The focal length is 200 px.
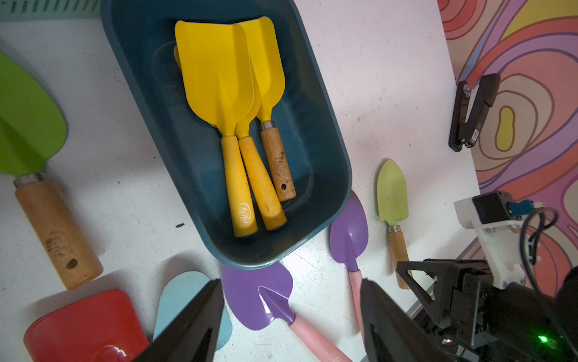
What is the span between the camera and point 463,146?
45.3 centimetres

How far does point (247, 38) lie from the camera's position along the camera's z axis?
0.21 meters

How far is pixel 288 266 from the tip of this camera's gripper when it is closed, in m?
0.17

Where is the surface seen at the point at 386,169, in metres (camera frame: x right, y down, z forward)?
(0.162, -0.013, 0.336)

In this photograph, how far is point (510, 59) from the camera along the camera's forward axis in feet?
1.36

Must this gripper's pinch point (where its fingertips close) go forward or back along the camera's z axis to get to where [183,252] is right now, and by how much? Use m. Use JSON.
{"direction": "forward", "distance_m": 0.113}

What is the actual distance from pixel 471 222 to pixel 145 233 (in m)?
0.36

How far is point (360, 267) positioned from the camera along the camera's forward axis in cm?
31.1

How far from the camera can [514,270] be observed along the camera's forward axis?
20.5 centimetres

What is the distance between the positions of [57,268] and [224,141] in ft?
0.51

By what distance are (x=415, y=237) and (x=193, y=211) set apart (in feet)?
1.25

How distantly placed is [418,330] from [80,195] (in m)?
0.25

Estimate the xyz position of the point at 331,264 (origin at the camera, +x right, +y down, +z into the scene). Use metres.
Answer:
(0.060, 0.116, 0.289)

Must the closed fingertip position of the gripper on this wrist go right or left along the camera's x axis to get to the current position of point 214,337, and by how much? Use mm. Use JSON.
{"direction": "left", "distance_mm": 33}

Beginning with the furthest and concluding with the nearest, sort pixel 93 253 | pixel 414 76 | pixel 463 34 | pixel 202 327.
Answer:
pixel 463 34
pixel 414 76
pixel 93 253
pixel 202 327

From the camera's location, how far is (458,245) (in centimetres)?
42.7

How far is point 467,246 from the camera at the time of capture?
1.455 ft

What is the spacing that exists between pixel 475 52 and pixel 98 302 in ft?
2.44

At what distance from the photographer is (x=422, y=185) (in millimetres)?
384

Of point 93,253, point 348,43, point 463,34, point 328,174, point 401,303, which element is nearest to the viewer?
point 93,253

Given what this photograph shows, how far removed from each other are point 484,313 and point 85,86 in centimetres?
43.2

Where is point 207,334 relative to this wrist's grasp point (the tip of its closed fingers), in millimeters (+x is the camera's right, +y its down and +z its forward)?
(-34, 9, -14)

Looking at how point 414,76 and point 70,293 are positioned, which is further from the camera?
point 414,76

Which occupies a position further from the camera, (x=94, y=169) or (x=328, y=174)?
(x=328, y=174)

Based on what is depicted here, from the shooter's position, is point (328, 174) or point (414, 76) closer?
point (328, 174)

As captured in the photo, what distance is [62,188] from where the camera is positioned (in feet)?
0.56

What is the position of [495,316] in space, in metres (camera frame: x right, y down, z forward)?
(0.205, 0.129, 0.200)
